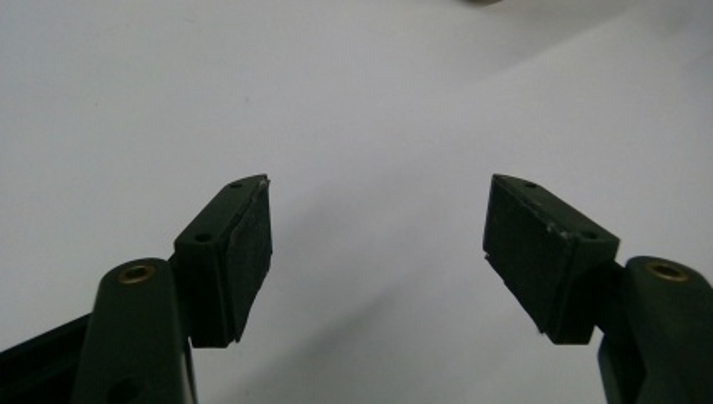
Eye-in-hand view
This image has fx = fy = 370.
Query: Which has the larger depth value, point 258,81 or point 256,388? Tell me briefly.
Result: It would be point 258,81.
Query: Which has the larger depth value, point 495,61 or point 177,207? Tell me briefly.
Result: It would be point 495,61.
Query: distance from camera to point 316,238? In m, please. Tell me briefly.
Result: It's about 0.157 m away.
